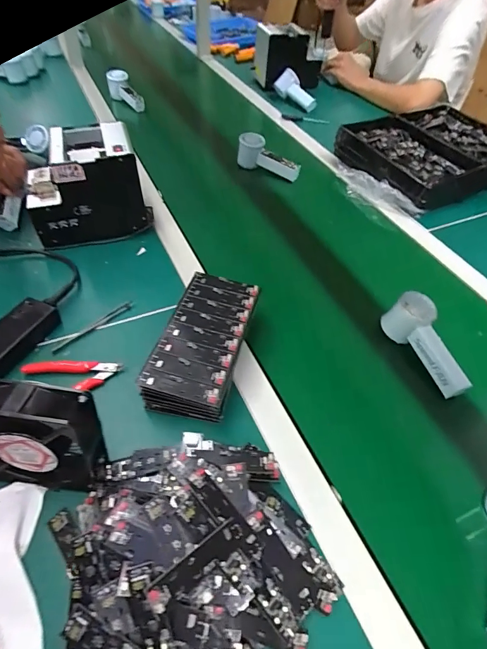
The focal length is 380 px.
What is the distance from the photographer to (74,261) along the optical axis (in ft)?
2.149

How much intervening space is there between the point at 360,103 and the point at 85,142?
0.825 meters

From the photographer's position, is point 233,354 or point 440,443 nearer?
point 233,354

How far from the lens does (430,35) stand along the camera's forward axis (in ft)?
3.921

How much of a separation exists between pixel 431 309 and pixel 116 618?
1.652ft

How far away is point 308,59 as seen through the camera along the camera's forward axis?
1255mm

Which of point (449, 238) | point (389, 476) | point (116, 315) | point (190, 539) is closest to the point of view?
point (190, 539)

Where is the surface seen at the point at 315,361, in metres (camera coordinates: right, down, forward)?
(0.125, 0.064, 0.668)

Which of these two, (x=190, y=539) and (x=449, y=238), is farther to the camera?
(x=449, y=238)

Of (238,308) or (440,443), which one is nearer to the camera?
(238,308)

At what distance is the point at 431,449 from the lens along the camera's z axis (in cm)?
67.0

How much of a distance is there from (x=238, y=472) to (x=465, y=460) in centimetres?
47.0

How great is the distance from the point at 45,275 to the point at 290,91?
1.007 meters

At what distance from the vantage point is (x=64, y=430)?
343 millimetres

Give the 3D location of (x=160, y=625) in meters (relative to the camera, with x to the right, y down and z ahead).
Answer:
(-0.065, 0.234, 0.298)

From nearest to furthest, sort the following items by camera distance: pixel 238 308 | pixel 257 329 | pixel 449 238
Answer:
1. pixel 238 308
2. pixel 257 329
3. pixel 449 238

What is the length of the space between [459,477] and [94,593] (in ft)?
1.983

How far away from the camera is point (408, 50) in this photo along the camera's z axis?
1235 millimetres

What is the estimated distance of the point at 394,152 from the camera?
0.877 meters

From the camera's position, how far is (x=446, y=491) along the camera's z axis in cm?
67.8

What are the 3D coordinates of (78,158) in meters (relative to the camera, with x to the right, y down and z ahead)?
(-0.265, -0.267, 0.617)

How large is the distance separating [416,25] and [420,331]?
1194 millimetres

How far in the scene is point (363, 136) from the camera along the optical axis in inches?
35.90
